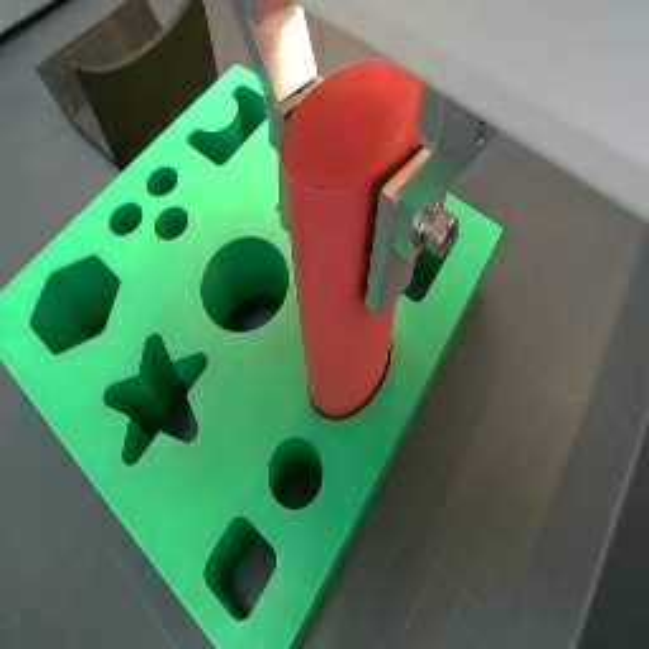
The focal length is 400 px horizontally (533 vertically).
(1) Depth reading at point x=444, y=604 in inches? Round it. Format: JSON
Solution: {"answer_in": 8}
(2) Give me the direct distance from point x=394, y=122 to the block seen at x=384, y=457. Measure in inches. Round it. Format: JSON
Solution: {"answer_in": 5}
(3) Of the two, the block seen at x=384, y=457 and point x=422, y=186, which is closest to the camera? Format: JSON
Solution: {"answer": "point x=422, y=186"}
